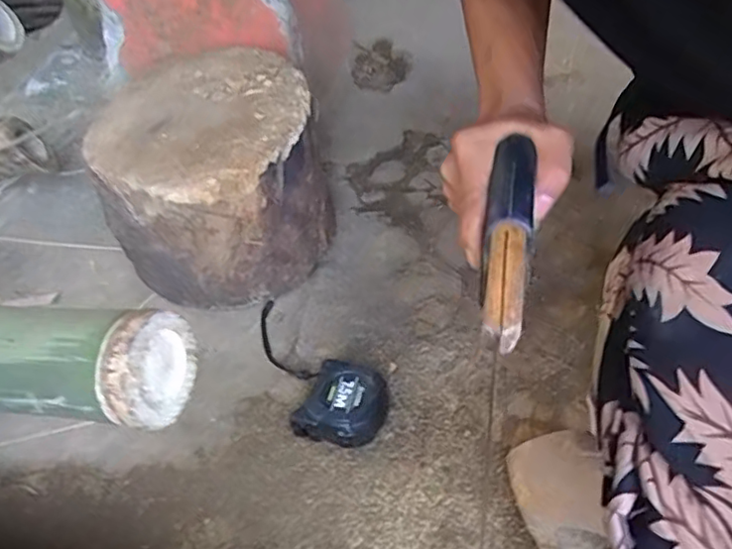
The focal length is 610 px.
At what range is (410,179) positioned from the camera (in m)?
0.871

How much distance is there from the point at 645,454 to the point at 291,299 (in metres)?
0.468

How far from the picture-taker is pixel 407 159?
0.900 metres

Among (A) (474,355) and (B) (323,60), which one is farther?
(B) (323,60)

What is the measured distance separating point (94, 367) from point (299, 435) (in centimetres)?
27.7

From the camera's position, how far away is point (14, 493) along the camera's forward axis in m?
0.584

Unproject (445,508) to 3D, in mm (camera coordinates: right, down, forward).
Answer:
(74, 216, 563)

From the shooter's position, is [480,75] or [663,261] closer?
[663,261]

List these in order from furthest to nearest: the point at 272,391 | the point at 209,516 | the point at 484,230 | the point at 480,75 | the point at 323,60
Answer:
the point at 323,60 → the point at 272,391 → the point at 209,516 → the point at 480,75 → the point at 484,230

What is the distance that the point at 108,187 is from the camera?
61.2 centimetres

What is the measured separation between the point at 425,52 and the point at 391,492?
2.559 feet

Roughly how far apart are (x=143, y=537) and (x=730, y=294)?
515 mm

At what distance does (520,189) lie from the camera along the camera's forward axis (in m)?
0.362

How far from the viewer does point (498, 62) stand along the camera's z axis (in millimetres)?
448

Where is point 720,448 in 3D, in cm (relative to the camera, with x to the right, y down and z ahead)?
(17.1, 8.4, 29.5)

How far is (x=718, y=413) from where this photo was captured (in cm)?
30.5

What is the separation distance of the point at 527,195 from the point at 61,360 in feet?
0.978

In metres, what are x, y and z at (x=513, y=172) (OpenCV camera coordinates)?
(0.089, -0.062, 0.370)

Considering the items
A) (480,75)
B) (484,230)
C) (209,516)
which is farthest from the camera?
(209,516)

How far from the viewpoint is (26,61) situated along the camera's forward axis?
3.360 ft

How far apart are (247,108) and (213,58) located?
12.8cm

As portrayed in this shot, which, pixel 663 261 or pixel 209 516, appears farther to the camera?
pixel 209 516

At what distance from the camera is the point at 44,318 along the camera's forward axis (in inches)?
15.78
